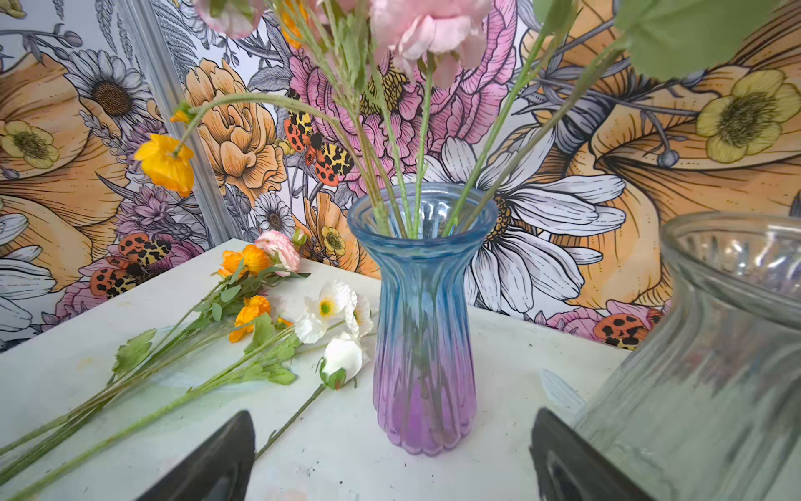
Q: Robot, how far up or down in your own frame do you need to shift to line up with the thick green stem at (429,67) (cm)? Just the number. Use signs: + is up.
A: 11.5
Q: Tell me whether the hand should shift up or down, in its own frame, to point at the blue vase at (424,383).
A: down
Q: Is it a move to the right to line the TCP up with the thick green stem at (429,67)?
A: yes
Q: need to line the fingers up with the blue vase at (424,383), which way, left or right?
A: right
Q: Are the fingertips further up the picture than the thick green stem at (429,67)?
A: no
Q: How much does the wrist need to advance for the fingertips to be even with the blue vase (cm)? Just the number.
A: 10.6
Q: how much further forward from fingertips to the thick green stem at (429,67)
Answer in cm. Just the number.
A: 16.8
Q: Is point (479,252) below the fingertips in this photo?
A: no
